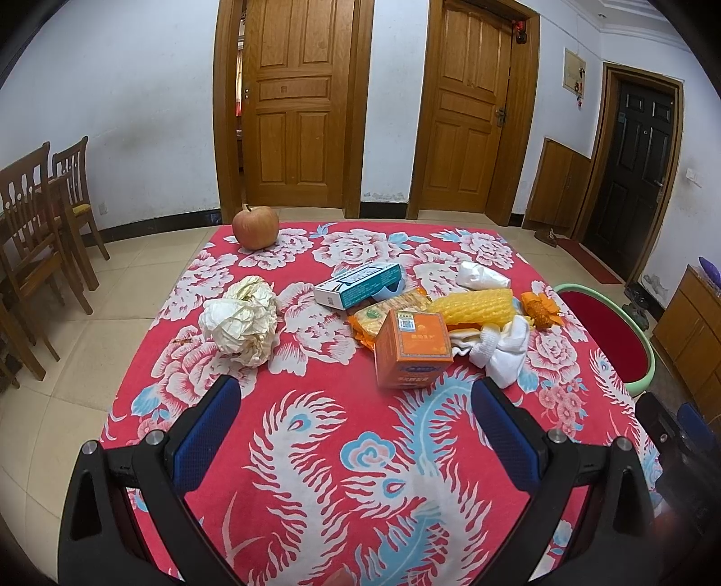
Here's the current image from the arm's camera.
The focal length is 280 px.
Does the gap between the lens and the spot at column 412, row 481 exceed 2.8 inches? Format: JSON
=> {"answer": true}
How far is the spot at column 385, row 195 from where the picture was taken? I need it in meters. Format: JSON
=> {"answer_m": 1.857}
